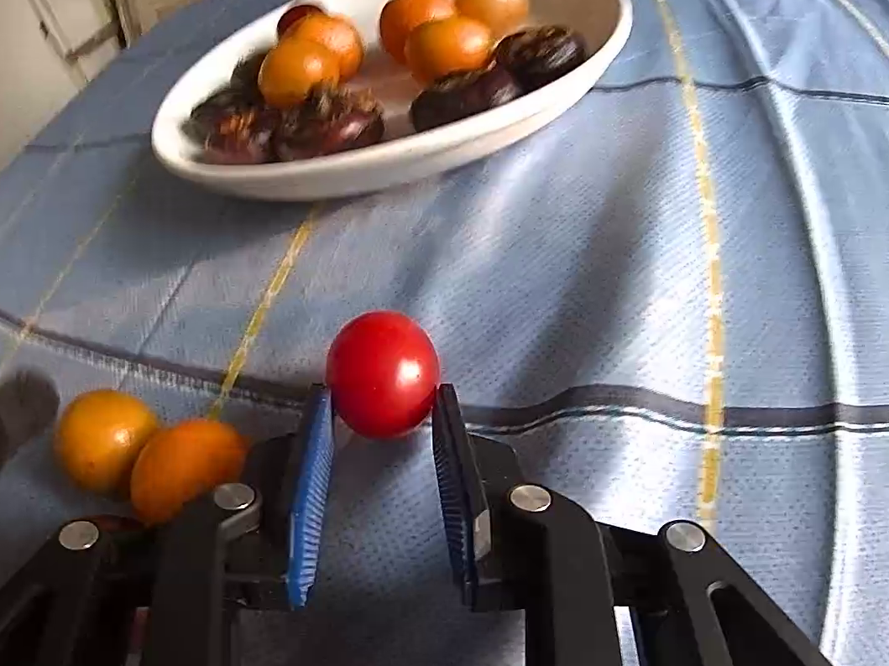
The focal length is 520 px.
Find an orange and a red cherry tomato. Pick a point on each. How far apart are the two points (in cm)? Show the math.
Orange: pixel (191, 457), depth ≈ 11.5 cm
Red cherry tomato: pixel (382, 373), depth ≈ 11.5 cm
Difference in the image plane ≈ 5.2 cm
Depth difference = 11.5 − 11.5 = 0.0 cm
Distance = √(difference in the image plane² + depth difference²) = √(5.2² + 0.0²) = 5.2 cm
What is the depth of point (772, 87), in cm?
18.0
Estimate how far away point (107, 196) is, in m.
0.30
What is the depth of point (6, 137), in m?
1.06
